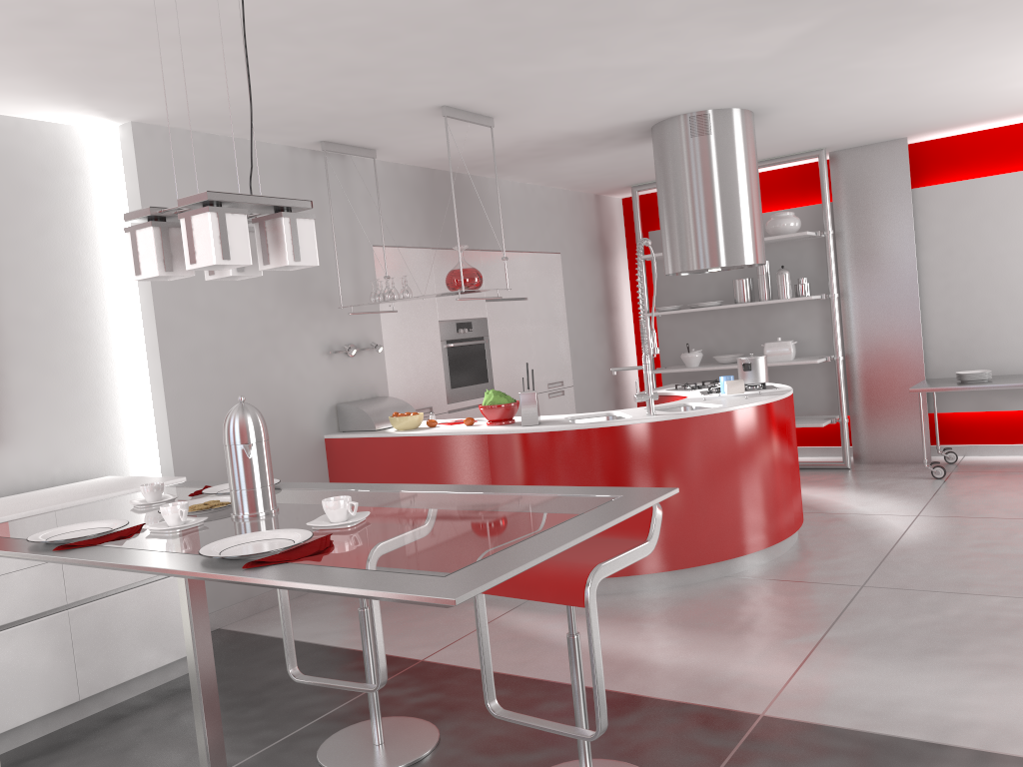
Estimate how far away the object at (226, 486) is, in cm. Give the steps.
Edge pixels: (200, 490), (280, 482)
Actual size: about 22.9 cm
Apparent size = sqrt((280 - 200)^2 + (490 - 482)^2) = 80 px
Focal length: about 890 px
Depth = focal length * actual size / apparent size = 890 * 22.9 / 80 = 254.8 cm
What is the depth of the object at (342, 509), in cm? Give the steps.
Edge pixels: (322, 506), (358, 506)
Actual size: about 7.6 cm
Apparent size = 358 - 322 = 36 px
Depth = focal length * actual size / apparent size = 890 * 7.6 / 36 = 187.9 cm
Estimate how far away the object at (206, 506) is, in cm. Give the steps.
Edge pixels: (188, 505), (230, 505)
Actual size: about 10.8 cm
Apparent size = 230 - 188 = 42 px
Depth = focal length * actual size / apparent size = 890 * 10.8 / 42 = 228.9 cm
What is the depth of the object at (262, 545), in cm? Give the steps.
Edge pixels: (199, 550), (312, 536)
Actual size: about 22.0 cm
Apparent size = sqrt((312 - 199)^2 + (550 - 536)^2) = 114 px
Depth = focal length * actual size / apparent size = 890 * 22.0 / 114 = 171.8 cm
